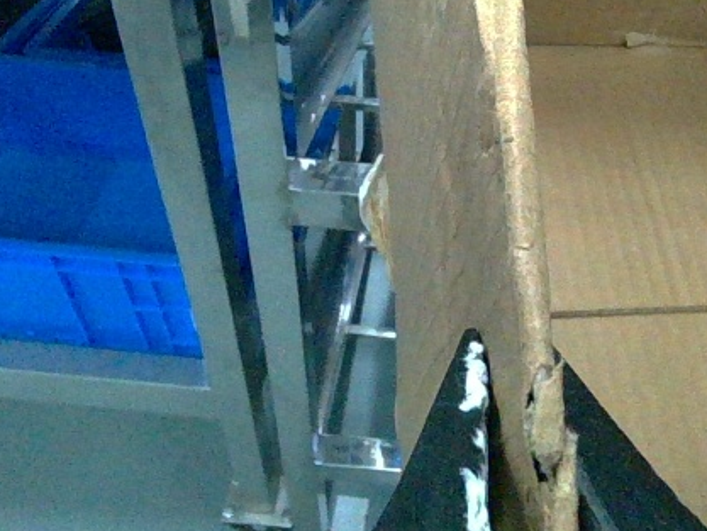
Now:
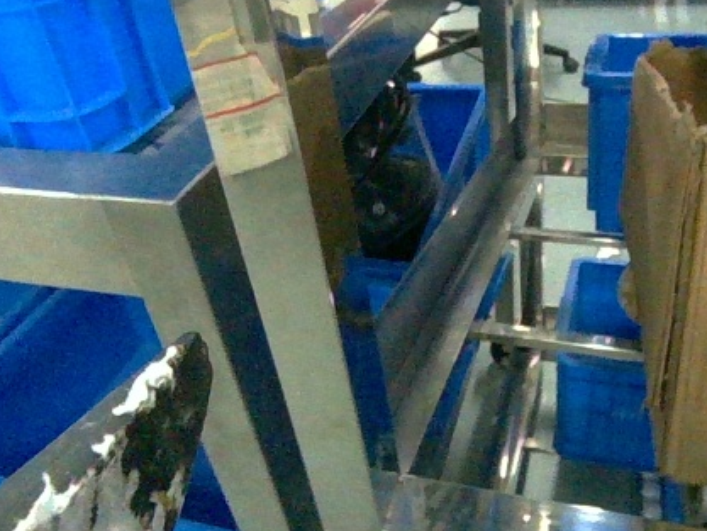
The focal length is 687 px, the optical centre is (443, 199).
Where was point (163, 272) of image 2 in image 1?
out of view
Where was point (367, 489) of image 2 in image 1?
[280, 151]
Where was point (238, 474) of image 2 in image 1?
[172, 149]
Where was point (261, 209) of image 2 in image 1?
out of view
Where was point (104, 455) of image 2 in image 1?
on the gripper
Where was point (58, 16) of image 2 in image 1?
out of view
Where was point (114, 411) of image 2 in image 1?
on the gripper
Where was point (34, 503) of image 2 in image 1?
on the gripper
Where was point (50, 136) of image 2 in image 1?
out of view
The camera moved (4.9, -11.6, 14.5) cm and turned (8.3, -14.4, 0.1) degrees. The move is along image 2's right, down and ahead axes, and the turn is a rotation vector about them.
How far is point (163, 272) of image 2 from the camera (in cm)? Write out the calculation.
In image 1: out of view, so can't triangulate
Depth by eye ~ 30.1 cm
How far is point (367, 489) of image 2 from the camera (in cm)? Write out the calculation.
In image 1: (280, 151)
Lens distortion: small
Corrected for the turn = (280, 151) rotated by (-8.3, 14.4, -0.1) degrees = (456, 251)
Parallax in y = 251 - 489 = -238 px
Pixels from centre = 251 - 199 = 52 px
Depth = (focal length * move down - pixels from centre * move ahead) / parallax = (687 * (-11.6) - 52 * 14.5) / (-238) = (-7969.2 - 754) / (-238) = -8723.2 / (-238) = 36.7 cm
